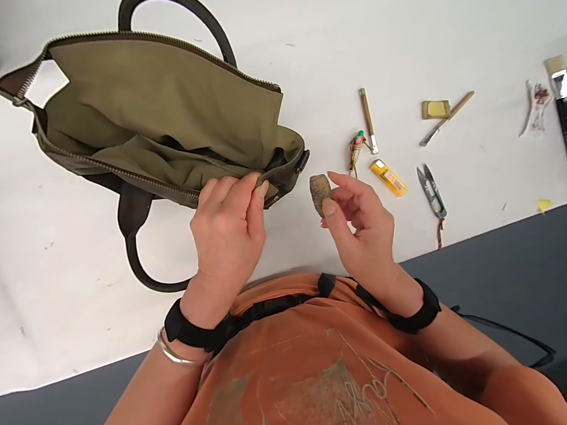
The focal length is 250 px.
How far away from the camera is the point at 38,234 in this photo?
1.285 ft

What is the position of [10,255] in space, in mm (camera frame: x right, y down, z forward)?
(-430, 68, 389)

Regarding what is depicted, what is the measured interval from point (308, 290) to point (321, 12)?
0.46 meters

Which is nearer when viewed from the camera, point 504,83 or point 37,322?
point 37,322

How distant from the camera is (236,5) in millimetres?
395

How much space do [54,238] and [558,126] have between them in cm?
90.4

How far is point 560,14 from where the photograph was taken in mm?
433

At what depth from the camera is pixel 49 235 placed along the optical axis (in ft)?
1.30

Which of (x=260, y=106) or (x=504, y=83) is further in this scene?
(x=504, y=83)

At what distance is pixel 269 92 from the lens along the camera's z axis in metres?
0.23

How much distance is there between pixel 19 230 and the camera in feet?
1.26

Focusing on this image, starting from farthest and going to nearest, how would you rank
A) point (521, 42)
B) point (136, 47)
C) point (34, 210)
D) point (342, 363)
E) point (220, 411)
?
1. point (521, 42)
2. point (34, 210)
3. point (136, 47)
4. point (342, 363)
5. point (220, 411)

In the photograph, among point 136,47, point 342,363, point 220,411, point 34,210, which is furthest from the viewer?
point 34,210

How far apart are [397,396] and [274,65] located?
0.45m

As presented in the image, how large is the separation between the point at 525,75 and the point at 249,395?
664 millimetres

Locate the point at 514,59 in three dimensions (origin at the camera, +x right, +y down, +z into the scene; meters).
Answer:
(0.423, -0.280, 0.452)

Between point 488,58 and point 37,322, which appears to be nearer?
point 37,322

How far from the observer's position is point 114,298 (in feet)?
1.39

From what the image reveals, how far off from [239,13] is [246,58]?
70 millimetres

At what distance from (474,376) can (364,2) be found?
587 mm

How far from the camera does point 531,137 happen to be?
456mm

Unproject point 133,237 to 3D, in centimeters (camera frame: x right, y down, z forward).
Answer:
(-17.8, 3.0, 29.3)

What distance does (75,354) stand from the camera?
0.42 meters
